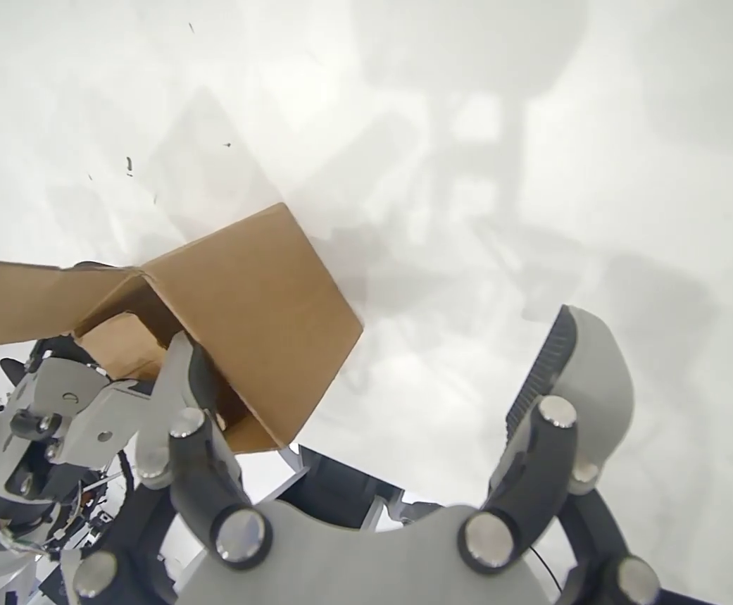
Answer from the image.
Question: Nearer to camera: the spot at column 407, row 382, or the spot at column 395, row 508?
Answer: The spot at column 407, row 382.

Question: Nearer to camera: the spot at column 679, row 151, or the spot at column 363, row 469?
Answer: The spot at column 679, row 151.

Question: Nearer to camera: the spot at column 598, row 166, or the spot at column 544, row 400?
Answer: The spot at column 544, row 400.

Question: Report the depth value at the spot at column 515, row 447. [centimeters] A rough figure will do.
Answer: About 8 cm.

